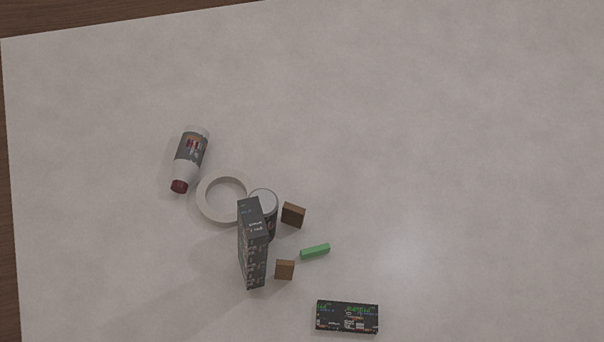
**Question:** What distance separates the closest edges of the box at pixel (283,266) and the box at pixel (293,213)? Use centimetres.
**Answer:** approx. 8.9 cm

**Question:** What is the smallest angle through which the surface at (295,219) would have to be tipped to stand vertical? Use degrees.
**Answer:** approx. 0°

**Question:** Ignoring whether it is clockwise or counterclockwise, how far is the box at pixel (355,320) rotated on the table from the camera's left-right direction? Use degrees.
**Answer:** approx. 4°

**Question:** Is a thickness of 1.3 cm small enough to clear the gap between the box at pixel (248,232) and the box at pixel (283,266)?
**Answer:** yes

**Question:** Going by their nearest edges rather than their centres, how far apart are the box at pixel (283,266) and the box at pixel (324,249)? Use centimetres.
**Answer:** approx. 3.2 cm

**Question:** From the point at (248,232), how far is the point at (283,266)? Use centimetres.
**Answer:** approx. 17.7 cm

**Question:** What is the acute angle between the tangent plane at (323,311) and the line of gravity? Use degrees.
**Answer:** approx. 90°

